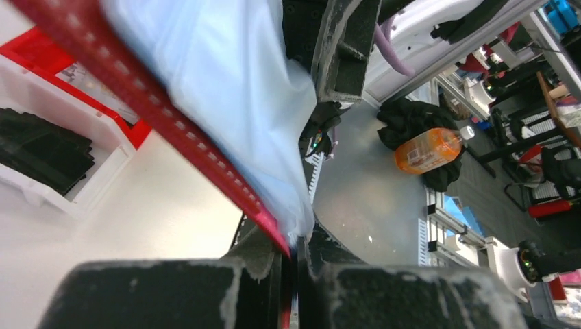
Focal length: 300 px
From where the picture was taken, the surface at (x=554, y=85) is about 2.95m away.
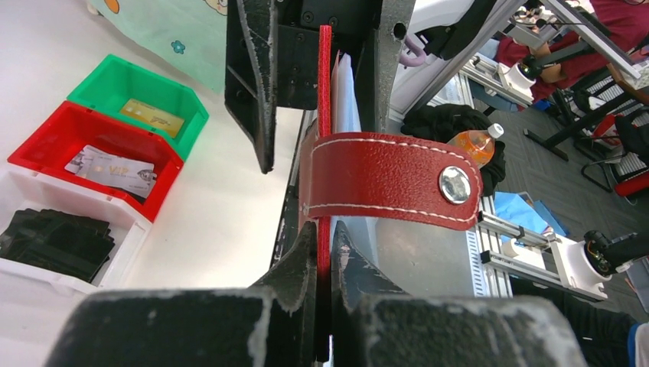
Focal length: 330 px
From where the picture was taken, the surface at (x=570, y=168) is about 3.42m away.
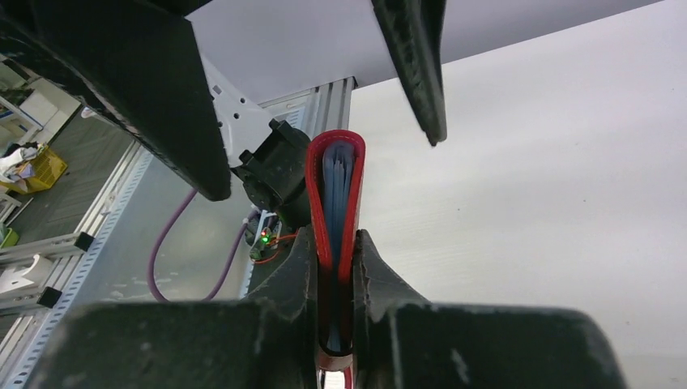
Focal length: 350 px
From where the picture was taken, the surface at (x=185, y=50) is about 0.14m away.
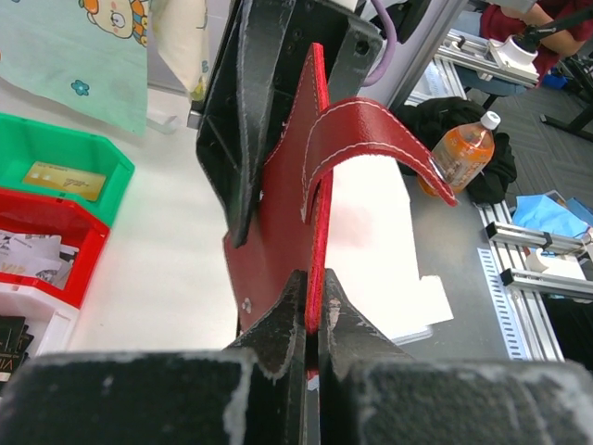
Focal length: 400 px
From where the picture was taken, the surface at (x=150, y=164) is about 0.69m away.
